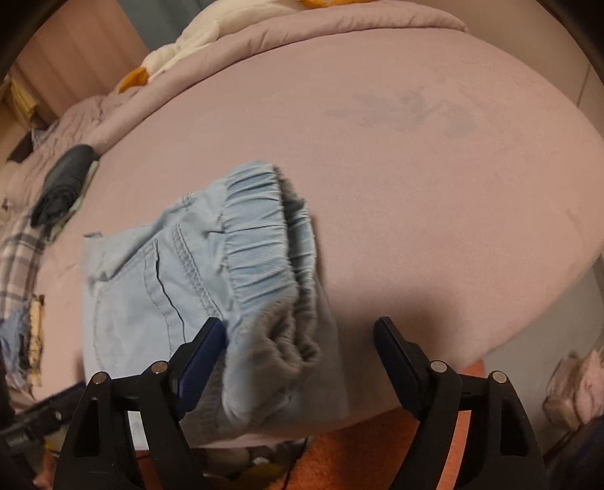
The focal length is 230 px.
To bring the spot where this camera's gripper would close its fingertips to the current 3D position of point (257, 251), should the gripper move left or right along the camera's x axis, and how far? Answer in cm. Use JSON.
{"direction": "left", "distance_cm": 2.2}

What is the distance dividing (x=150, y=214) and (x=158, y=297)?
12.3 cm

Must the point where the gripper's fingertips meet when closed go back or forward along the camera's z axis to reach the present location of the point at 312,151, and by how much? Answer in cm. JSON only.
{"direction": "forward", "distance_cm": 4.9}

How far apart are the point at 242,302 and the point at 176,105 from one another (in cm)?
50.8

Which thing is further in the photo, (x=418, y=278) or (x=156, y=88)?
(x=156, y=88)

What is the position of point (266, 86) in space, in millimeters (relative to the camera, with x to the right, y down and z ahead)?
(-52, -251, 272)

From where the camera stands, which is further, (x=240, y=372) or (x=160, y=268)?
(x=160, y=268)

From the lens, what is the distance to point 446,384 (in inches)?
2.22

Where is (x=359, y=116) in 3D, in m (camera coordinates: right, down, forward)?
(0.054, -0.132, 0.186)

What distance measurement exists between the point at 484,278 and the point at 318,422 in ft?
0.40

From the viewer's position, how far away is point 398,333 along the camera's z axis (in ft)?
0.30

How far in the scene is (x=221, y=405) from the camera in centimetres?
9.3

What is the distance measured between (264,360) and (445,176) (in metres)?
0.16

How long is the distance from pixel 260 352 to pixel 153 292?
0.339ft

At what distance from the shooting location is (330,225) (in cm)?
14.3

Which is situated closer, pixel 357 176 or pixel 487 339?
pixel 487 339

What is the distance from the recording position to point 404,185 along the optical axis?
0.14m

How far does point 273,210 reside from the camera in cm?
11.4

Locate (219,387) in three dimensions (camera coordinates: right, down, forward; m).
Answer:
(-0.040, 0.065, 0.096)

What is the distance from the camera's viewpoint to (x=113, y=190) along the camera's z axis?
288mm

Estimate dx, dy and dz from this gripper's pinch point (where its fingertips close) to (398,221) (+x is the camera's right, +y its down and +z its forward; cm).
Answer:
(5.8, -5.7, 0.3)

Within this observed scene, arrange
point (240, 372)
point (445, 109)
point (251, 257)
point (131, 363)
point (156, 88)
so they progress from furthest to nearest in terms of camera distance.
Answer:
point (156, 88)
point (445, 109)
point (131, 363)
point (251, 257)
point (240, 372)

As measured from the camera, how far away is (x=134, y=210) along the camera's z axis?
228 mm

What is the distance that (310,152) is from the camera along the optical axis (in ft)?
0.58

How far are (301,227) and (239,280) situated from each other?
4.8 centimetres

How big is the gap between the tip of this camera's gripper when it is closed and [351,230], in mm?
60

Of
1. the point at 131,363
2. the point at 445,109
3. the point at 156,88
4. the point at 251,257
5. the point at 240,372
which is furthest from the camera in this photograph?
the point at 156,88
